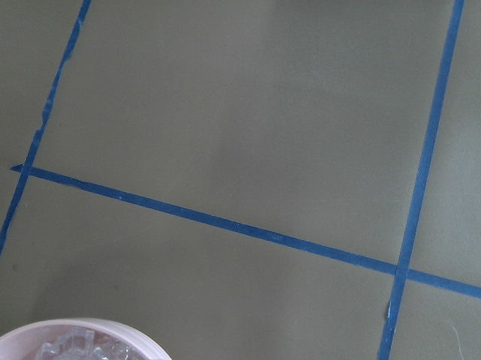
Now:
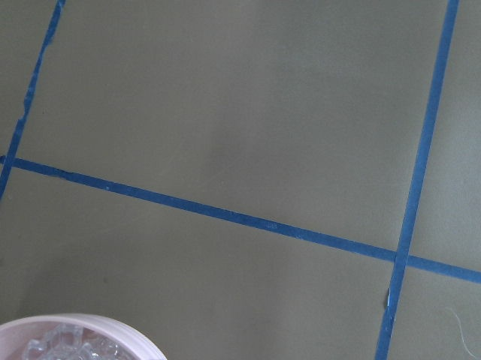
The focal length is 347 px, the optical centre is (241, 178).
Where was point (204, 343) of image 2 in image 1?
[210, 350]
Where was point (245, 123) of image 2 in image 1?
[253, 138]
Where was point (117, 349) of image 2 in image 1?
[128, 353]
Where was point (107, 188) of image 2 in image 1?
[120, 198]
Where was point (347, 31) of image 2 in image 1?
[352, 53]
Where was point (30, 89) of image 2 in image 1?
[48, 101]
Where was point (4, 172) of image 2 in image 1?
[21, 180]
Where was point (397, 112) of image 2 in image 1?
[399, 131]
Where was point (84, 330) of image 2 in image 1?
[95, 334]
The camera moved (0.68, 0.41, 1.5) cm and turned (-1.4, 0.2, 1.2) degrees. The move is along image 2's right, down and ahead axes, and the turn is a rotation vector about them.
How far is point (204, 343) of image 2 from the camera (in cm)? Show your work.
In image 1: (210, 350)
Lens distortion: small
Corrected for the turn = (210, 350) rotated by (1.4, -0.2, -1.2) degrees = (213, 340)
Parallax in x = 213 - 204 = 9 px, too small to triangulate
Estimated depth ~ 32.2 cm
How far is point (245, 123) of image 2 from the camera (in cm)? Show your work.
In image 1: (253, 138)
Lens distortion: small
Corrected for the turn = (253, 138) rotated by (1.4, -0.2, -1.2) degrees = (251, 129)
Parallax in x = 251 - 245 = 6 px, too small to triangulate
Estimated depth ~ 34.2 cm
